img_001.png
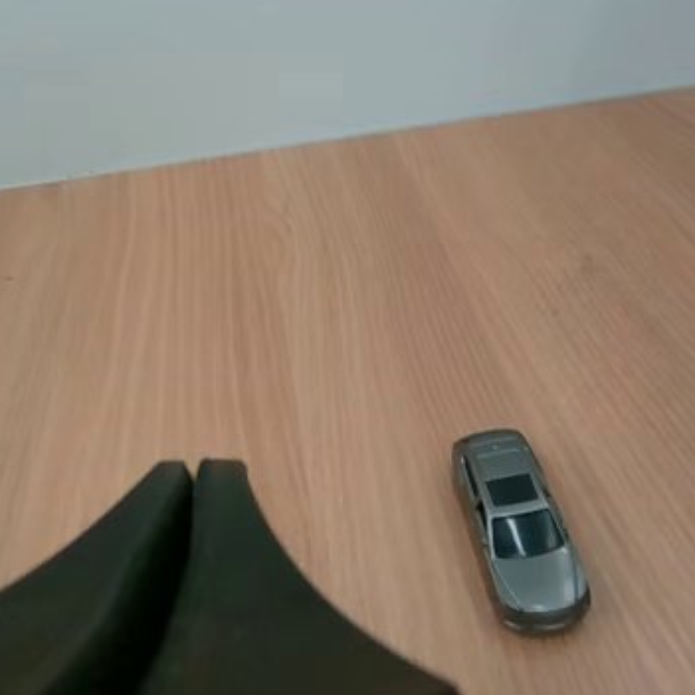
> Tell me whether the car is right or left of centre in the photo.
Right.
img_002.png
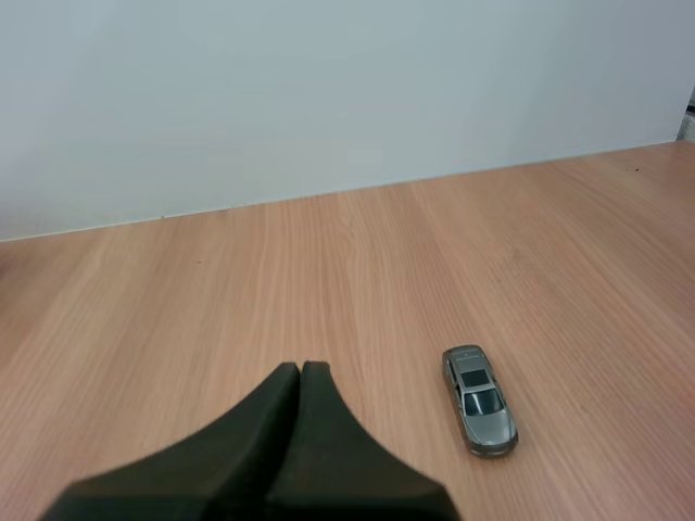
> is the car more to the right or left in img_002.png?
Right.
